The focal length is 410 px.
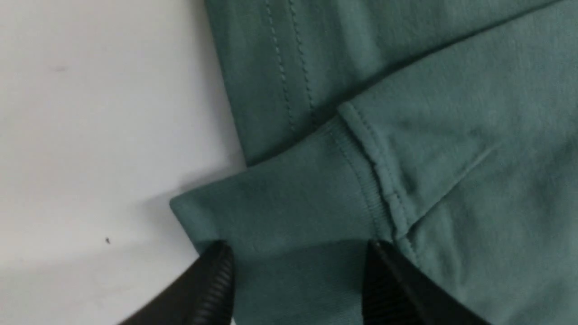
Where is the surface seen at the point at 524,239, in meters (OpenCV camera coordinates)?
(0.065, 0.020, 0.114)

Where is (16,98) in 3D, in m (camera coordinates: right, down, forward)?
(-0.073, -0.019, 0.109)

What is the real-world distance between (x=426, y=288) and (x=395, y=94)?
0.047 meters

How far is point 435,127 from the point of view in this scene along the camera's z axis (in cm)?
10.7

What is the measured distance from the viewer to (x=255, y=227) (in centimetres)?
11.3

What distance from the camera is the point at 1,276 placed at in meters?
0.125

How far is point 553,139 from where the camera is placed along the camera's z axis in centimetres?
11.3

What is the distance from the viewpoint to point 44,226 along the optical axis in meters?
0.121

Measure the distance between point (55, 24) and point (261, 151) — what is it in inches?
2.42

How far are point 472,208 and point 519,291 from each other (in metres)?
0.030

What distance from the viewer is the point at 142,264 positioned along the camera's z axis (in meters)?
0.126

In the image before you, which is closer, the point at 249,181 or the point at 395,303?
the point at 395,303

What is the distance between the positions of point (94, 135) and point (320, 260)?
0.072 meters

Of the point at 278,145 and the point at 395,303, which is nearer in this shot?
the point at 395,303

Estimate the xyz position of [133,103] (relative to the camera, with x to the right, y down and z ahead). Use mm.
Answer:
(-43, -18, 111)

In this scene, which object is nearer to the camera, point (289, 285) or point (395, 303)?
point (395, 303)

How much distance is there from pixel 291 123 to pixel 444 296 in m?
0.056

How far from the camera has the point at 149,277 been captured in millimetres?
128

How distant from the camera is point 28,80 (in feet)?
0.355

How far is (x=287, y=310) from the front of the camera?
122mm
